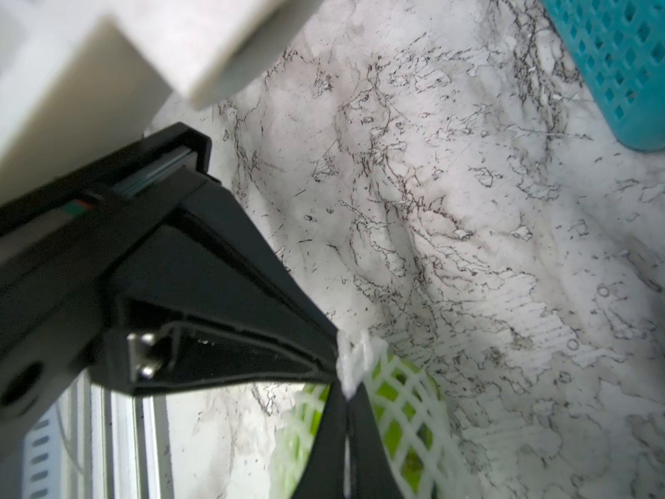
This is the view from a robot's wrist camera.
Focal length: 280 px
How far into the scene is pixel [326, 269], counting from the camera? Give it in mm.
189 mm.
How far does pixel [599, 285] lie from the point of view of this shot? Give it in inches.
5.5 in.
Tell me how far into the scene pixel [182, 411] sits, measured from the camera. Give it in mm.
201 mm.
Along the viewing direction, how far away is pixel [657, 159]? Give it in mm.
139 mm.
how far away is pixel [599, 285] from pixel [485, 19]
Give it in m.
0.178 m.
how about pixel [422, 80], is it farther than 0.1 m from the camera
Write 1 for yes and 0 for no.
1
